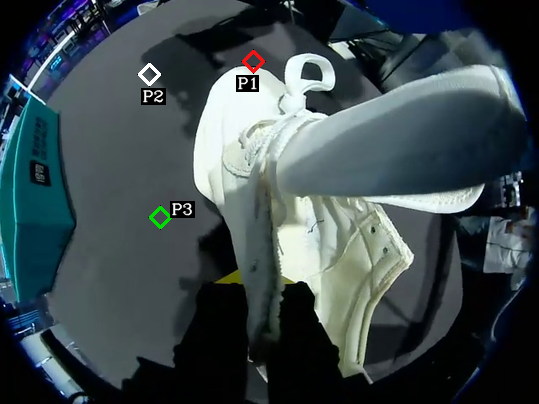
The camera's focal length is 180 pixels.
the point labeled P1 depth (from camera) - 23.3 centimetres
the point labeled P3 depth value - 19.8 centimetres
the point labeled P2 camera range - 21.4 centimetres
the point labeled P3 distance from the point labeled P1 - 28.2 centimetres
